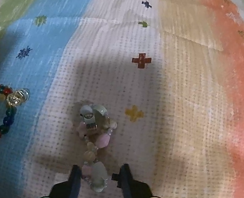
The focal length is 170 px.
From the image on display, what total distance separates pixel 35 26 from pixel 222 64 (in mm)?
251

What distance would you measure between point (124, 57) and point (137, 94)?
4.4 centimetres

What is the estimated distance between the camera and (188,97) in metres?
0.16

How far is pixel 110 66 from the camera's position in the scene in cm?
16.7

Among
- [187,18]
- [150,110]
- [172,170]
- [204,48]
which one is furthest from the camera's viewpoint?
[187,18]

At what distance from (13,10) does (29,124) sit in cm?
22.8

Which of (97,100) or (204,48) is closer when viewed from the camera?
(97,100)

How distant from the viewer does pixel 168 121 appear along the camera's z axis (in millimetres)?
145

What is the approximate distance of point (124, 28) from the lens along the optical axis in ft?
0.64

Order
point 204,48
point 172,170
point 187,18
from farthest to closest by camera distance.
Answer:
point 187,18, point 204,48, point 172,170

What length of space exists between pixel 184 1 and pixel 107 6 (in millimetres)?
145

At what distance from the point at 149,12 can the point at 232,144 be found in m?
0.20

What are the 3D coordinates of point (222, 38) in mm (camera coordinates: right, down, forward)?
(156, -101, 214)

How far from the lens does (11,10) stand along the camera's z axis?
22.4 cm

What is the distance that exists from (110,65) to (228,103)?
136 millimetres

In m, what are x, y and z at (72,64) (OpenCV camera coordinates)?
(-0.050, -0.036, 0.166)

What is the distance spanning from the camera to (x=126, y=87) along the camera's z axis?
0.517 ft

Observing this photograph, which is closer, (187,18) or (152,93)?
(152,93)

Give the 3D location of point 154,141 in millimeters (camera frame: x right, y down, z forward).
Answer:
(28, 35, 136)

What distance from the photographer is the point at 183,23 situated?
21.2 centimetres

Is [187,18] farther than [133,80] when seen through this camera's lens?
Yes

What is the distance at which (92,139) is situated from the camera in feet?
0.43

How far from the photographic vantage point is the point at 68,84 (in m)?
0.16
